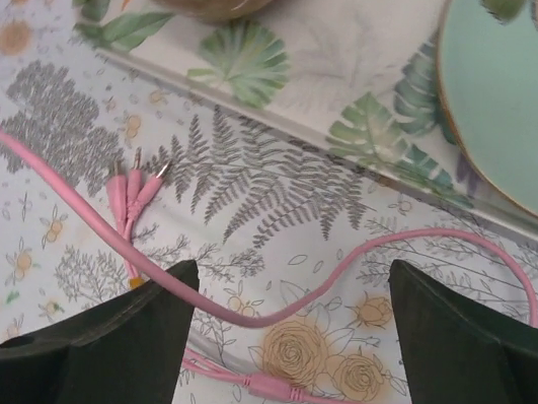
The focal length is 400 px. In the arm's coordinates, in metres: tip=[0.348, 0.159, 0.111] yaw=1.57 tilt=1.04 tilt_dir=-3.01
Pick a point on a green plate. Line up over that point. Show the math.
Green plate: at (529, 49)
Going straight down, the gripper lands at: (330, 274)
Offset right in the image ≈ 0.114 m
Offset up in the image ≈ 0.121 m
Image right, in the arm's axes = (cos(yaw), sin(yaw)) = (cos(1.57), sin(1.57)) = (0.001, 1.000)
Image up, in the arm's axes = (-sin(yaw), cos(yaw)) = (-1.000, 0.001)
Move = offset right × image right + offset up × image up = 0.114 × (0.001, 1.000) + 0.121 × (-1.000, 0.001) = (-0.121, 0.114) m
Target = tip + move = (0.348, 0.159) + (-0.121, 0.114) = (0.227, 0.273) m
Length of the move = √((-0.121)² + 0.114²) = 0.166 m
Already lined up (within 0.02 m)? 0.166 ≥ 0.02, so no
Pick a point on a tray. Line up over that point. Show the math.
Tray: at (332, 67)
Going straight down, the gripper lands at: (330, 274)
Offset right in the image ≈ 0.004 m
Offset up in the image ≈ 0.128 m
Image right, in the arm's axes = (cos(yaw), sin(yaw)) = (cos(1.57), sin(1.57)) = (0.001, 1.000)
Image up, in the arm's axes = (-sin(yaw), cos(yaw)) = (-1.000, 0.001)
Move = offset right × image right + offset up × image up = 0.004 × (0.001, 1.000) + 0.128 × (-1.000, 0.001) = (-0.128, 0.004) m
Target = tip + move = (0.348, 0.159) + (-0.128, 0.004) = (0.220, 0.163) m
Length of the move = √((-0.128)² + 0.004²) = 0.128 m
Already lined up (within 0.02 m)? 0.128 ≥ 0.02, so no
